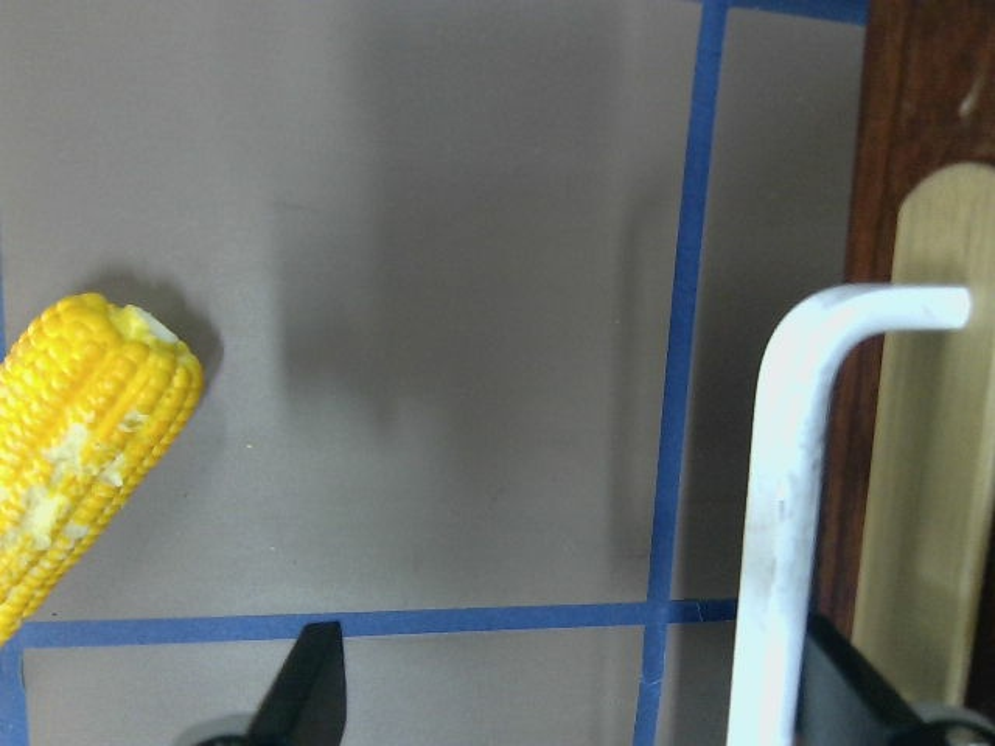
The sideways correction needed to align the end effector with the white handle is 43 millimetres to the right.
